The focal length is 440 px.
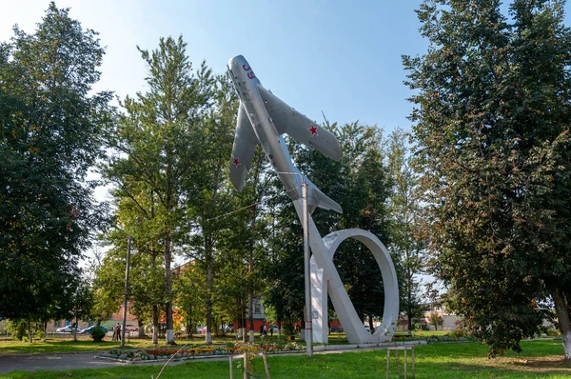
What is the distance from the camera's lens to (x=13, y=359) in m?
16.7

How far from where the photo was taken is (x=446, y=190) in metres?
15.3

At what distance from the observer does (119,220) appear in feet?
100

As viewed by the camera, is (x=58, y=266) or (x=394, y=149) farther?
(x=394, y=149)

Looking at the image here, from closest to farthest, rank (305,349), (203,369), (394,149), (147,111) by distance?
1. (203,369)
2. (305,349)
3. (147,111)
4. (394,149)

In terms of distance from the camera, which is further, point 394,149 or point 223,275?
point 394,149

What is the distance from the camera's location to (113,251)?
2795 cm

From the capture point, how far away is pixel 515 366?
1441 cm

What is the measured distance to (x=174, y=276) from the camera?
28.4m

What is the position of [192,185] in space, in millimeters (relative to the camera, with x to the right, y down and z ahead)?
(-5565, -257, 26484)

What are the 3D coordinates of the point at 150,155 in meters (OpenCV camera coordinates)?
(-7.78, -1.95, 25.50)

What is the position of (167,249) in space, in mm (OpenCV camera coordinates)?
(-7023, 3582, 26172)

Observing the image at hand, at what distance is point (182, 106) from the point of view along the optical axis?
2805cm

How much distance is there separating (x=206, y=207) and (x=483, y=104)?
17.1 metres

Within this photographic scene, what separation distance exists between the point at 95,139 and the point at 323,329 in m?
14.0

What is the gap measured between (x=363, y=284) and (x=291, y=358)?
1734 centimetres

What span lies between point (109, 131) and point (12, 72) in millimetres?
7582

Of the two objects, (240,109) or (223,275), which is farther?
(223,275)

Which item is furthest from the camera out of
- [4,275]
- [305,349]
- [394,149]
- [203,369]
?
[394,149]

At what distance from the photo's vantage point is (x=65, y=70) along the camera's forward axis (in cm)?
2023

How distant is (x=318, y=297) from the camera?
19547 mm

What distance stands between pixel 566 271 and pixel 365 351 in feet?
26.2

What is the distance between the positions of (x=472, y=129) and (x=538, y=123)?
208 cm
